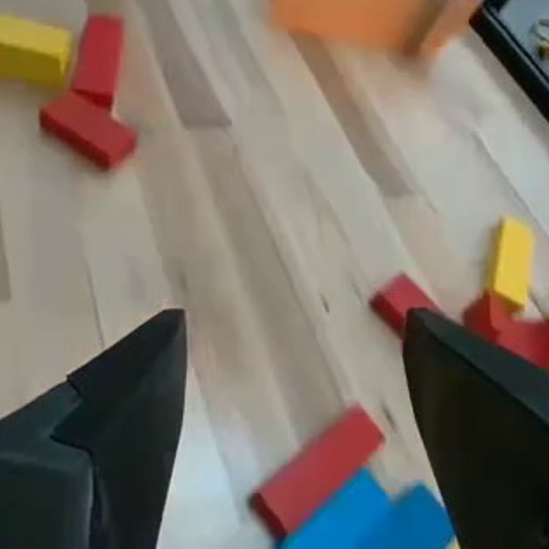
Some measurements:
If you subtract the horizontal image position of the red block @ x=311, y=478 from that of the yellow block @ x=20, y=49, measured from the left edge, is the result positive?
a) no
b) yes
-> a) no
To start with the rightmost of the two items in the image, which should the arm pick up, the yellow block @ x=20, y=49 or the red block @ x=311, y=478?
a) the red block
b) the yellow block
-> a) the red block
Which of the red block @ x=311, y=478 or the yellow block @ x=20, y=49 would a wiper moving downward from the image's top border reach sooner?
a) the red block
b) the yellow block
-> b) the yellow block
